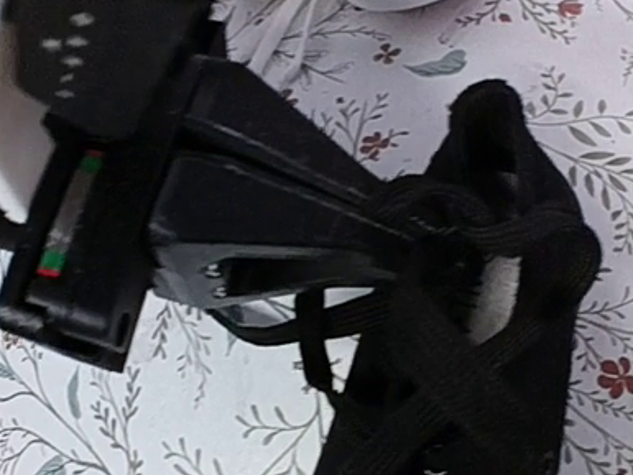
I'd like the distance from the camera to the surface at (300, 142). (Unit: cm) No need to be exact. 13 cm
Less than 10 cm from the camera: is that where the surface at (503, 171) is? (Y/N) N
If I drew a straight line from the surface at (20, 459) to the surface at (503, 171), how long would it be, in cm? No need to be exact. 29 cm
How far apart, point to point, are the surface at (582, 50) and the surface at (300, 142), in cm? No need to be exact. 15 cm
